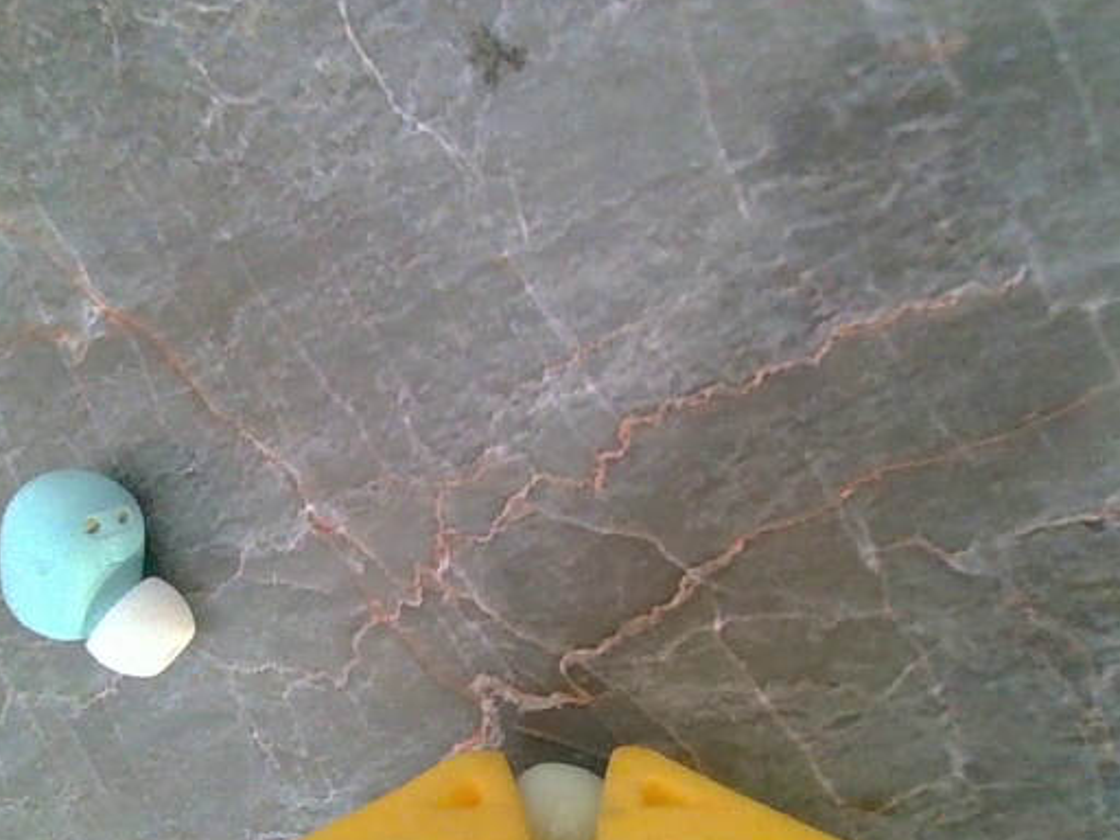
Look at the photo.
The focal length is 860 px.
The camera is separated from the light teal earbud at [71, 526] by 0.10 metres.
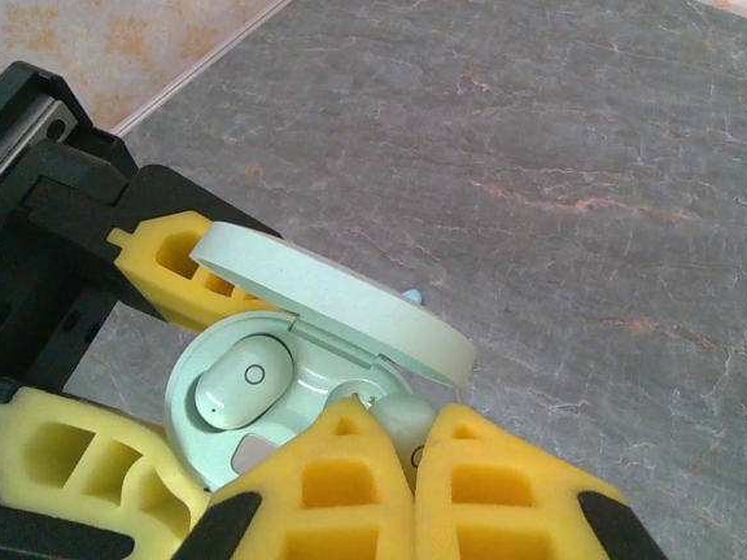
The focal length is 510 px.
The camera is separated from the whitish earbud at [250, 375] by 0.11 metres.
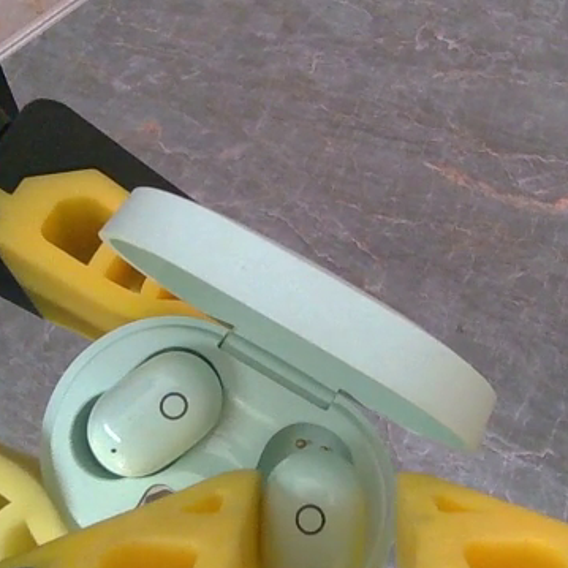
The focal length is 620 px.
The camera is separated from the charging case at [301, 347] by 0.08 metres.
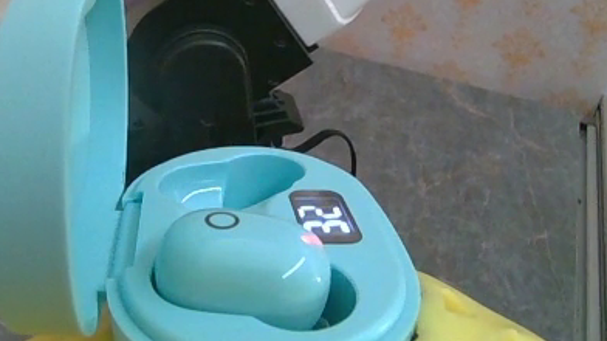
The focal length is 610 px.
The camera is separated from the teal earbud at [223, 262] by 0.07 metres.
